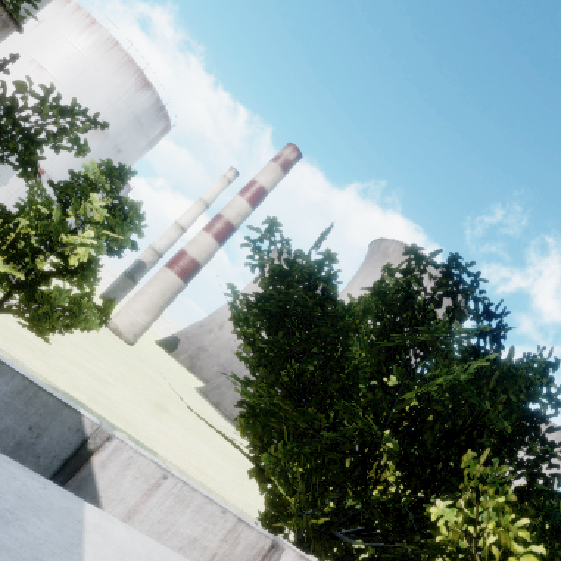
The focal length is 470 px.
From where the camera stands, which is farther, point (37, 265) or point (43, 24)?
point (43, 24)

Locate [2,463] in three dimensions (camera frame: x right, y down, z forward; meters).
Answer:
(-2.08, 1.41, 3.71)

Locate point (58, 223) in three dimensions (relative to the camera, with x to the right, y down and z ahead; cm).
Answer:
(-540, -129, 1280)

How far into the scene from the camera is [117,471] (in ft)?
18.2

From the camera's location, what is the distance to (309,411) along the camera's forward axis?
832 cm

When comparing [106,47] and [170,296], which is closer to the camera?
[170,296]

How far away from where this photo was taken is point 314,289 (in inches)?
360

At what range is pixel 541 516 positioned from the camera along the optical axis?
853cm

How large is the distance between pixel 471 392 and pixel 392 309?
89.5 inches

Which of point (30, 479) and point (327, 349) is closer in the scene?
point (30, 479)

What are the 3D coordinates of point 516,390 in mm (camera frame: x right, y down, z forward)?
(4865, 2289, 8950)

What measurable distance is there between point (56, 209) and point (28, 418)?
942 centimetres

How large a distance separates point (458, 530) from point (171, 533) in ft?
11.7

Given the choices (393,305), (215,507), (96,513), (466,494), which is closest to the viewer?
(96,513)

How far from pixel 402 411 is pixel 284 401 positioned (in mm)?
2398

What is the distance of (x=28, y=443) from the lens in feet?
17.3

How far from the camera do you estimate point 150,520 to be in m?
5.69

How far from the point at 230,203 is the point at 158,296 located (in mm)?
17275

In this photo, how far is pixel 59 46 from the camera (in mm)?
81939

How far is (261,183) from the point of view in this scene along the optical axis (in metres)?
74.1

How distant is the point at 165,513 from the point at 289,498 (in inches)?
148

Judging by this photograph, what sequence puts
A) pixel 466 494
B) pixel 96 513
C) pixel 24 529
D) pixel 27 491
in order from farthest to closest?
pixel 466 494, pixel 96 513, pixel 27 491, pixel 24 529

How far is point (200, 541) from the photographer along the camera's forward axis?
5.89 meters
